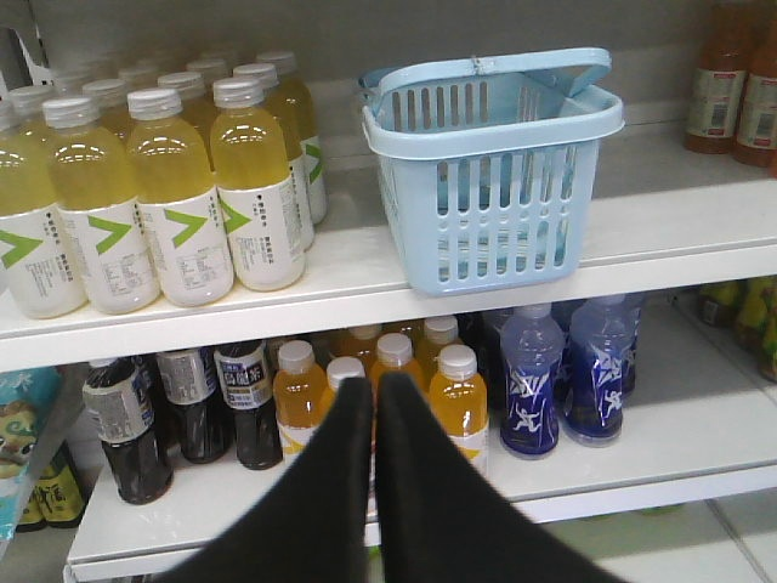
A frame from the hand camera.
- which way to nudge the arm for the basket @ (486,219), left or right
- Right
- how far do I still have to push forward to be even with the basket @ (486,219)
- Approximately 36.0 cm
